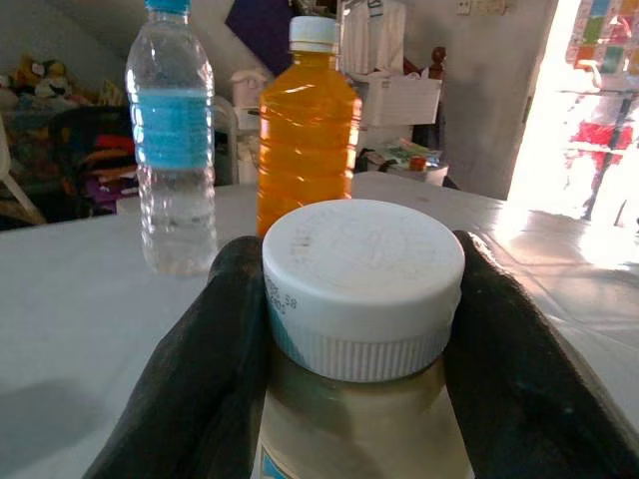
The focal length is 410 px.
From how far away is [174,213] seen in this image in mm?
308

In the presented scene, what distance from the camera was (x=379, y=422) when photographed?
7.0 cm

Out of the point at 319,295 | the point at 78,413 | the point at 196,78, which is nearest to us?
the point at 319,295

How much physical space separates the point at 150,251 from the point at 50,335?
0.09 meters

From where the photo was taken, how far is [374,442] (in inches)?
2.82

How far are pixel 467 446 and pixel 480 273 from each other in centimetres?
3.1

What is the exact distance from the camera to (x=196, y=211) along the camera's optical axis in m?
0.32

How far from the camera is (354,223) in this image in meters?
0.08

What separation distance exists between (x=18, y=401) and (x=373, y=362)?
0.22 m

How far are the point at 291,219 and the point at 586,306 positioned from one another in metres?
0.36

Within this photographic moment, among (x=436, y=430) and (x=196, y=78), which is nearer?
(x=436, y=430)

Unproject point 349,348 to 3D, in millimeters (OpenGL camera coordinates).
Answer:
(5, -18, -62)

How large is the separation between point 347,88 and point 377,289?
202 mm

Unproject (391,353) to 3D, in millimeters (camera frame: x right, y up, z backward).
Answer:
(11, -19, -63)

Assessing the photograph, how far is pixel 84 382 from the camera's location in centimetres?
21.5

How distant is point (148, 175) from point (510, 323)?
28.3 centimetres

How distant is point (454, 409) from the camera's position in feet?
0.25

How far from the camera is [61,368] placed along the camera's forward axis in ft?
0.73

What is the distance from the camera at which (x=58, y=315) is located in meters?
0.27

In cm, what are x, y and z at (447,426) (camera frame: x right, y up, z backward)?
(2.5, -3.7, -7.8)

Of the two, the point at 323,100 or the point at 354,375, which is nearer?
the point at 354,375

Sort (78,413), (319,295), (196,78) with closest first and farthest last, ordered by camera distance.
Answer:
(319,295) → (78,413) → (196,78)

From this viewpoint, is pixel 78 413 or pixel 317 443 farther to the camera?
pixel 78 413
